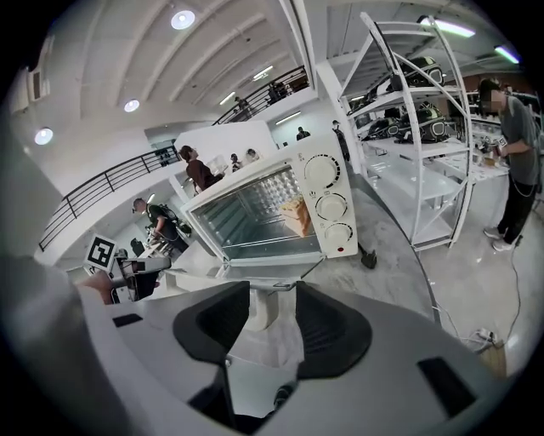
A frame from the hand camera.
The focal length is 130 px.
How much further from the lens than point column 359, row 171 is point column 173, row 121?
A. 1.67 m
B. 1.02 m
A.

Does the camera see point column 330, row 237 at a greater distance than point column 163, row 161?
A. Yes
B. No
B.

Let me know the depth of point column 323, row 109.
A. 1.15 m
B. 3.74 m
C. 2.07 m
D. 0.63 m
B.

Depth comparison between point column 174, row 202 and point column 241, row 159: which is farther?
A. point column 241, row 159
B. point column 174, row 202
B.

